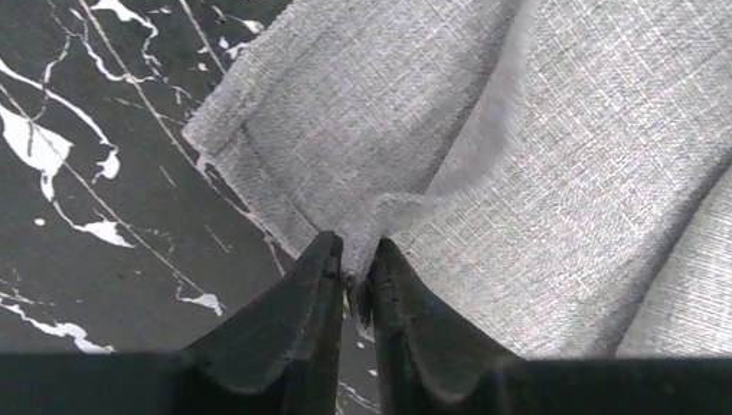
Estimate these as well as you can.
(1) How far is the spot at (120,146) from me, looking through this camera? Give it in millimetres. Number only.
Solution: 160
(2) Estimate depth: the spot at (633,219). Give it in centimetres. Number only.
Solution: 16
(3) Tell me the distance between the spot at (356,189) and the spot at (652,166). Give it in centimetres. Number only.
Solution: 7
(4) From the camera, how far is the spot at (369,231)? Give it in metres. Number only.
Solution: 0.16
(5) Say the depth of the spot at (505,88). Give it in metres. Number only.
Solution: 0.15
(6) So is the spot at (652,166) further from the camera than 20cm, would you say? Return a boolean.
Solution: false
